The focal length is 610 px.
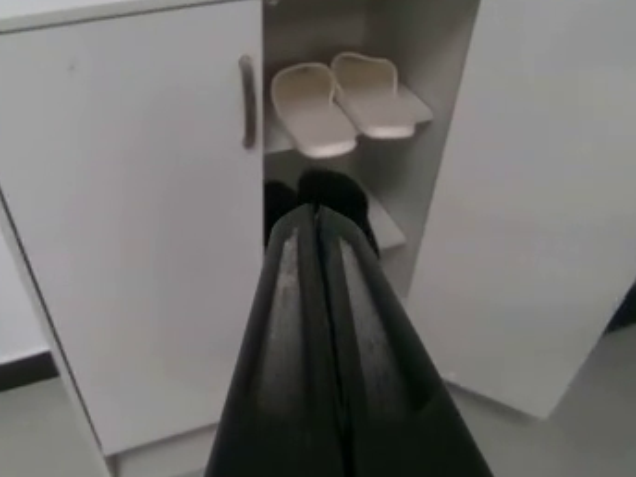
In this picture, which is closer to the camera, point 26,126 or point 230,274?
point 26,126

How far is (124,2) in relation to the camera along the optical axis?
1.563ft

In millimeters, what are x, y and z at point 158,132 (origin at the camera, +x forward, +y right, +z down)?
(571, -154, -101)

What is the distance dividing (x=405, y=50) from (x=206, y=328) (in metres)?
0.468

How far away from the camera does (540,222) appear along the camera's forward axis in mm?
803

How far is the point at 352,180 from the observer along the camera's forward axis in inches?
40.32

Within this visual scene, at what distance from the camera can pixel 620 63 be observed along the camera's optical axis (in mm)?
645

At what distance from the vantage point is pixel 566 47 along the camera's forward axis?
2.149 ft

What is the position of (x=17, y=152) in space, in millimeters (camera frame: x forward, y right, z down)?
(515, -265, -76)

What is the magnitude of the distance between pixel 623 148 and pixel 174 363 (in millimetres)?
608

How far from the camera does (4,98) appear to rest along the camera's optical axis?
481mm

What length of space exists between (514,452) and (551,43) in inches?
31.65

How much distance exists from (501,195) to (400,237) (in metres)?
0.218

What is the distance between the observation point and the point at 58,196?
0.563 metres

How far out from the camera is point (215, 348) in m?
0.838

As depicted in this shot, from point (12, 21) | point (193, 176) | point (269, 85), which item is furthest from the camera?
point (269, 85)

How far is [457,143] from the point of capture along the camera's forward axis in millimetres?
775

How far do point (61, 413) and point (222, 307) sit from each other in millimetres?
542

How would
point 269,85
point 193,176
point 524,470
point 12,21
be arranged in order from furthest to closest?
1. point 524,470
2. point 269,85
3. point 193,176
4. point 12,21

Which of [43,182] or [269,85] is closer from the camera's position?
[43,182]

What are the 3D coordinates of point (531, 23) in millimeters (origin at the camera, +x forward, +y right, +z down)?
(652, 217, -222)

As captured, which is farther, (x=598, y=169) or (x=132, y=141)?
(x=598, y=169)

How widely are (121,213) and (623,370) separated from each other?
1.149 meters
